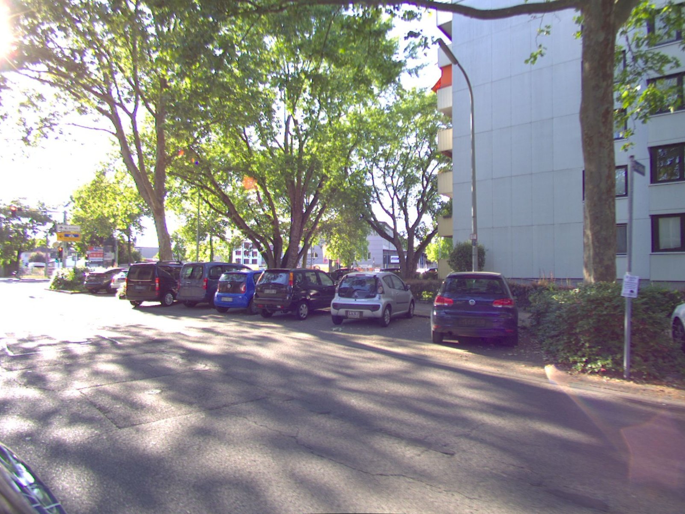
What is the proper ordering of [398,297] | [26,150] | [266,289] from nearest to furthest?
[398,297] → [266,289] → [26,150]

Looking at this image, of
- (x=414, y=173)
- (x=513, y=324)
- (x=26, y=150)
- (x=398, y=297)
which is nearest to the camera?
(x=513, y=324)

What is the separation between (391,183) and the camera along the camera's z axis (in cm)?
4788

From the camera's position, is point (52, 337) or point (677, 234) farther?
point (677, 234)

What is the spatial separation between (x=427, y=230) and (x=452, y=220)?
1901 cm

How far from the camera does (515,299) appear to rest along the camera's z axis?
8.15m

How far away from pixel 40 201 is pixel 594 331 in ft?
258

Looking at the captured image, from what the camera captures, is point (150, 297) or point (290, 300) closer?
point (290, 300)

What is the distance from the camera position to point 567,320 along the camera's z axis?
6.95 metres

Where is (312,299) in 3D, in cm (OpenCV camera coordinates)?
(-91, 127, 1326)

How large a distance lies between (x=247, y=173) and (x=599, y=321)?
1104 inches

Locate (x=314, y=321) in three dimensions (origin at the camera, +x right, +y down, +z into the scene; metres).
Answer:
(-0.83, 1.83, 12.57)

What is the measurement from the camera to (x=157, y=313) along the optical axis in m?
15.5

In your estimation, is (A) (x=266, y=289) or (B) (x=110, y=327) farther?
(A) (x=266, y=289)

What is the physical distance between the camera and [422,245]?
146ft

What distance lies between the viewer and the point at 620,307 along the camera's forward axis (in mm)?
6365

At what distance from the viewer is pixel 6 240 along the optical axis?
57.6m

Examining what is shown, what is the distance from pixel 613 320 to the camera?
6.36 meters

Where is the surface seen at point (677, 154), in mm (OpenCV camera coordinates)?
(13402, -3976, 16657)

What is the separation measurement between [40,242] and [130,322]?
67.6 m

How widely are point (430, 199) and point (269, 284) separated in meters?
39.9

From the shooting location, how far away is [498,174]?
23933mm

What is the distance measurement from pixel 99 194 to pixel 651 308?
2997 cm
